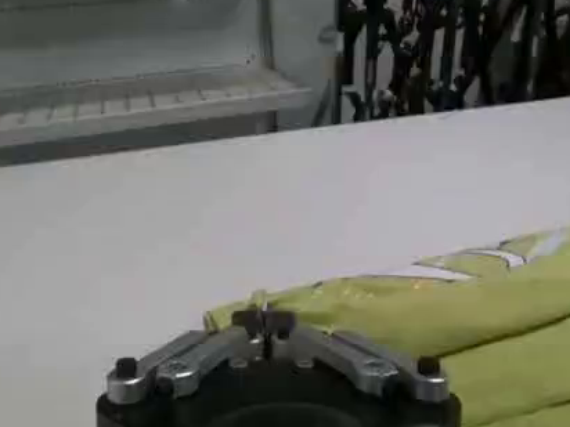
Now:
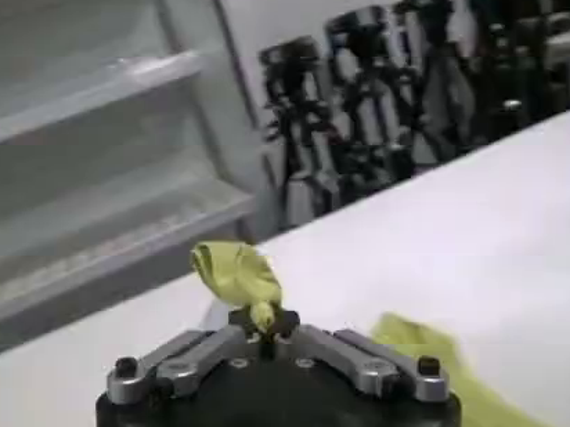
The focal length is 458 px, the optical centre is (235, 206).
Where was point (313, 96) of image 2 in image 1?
[393, 4]
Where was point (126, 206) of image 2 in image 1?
[162, 69]
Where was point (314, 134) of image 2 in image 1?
[383, 45]
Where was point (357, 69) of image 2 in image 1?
out of view
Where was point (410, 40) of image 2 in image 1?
out of view
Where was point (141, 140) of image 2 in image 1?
[196, 1]
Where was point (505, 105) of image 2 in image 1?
out of view
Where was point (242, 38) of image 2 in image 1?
out of view
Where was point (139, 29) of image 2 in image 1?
out of view
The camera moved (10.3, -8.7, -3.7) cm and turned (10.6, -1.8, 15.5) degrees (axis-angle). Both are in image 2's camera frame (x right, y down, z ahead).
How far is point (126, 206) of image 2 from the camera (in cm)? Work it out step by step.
Same point in image 1: (162, 69)
Lens distortion: small
Corrected for the turn = (162, 69) rotated by (-10.6, 1.8, -15.5) degrees = (157, 178)
Disparity in x = 157 - 126 = 31 px
Pixels from centre = 157 - 235 = -78 px
Depth = (focal length · move right - pixels from centre · move ahead) / disparity = (458 · 10.3 - (-78) · (-3.7)) / 31 = (4717.4 - 288.6) / 31 = 4428.8 / 31 = 142.9 cm
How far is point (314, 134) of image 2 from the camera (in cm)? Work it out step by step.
Same point in image 1: (383, 45)
Lens distortion: small
Corrected for the turn = (383, 45) rotated by (-10.6, 1.8, -15.5) degrees = (355, 100)
Disparity in x = 355 - 314 = 41 px
Pixels from centre = 355 - 235 = 120 px
Depth = (focal length · move right - pixels from centre · move ahead) / disparity = (458 · 10.3 - 120 · (-3.7)) / 41 = (4717.4 - (-444)) / 41 = 5161.4 / 41 = 125.9 cm
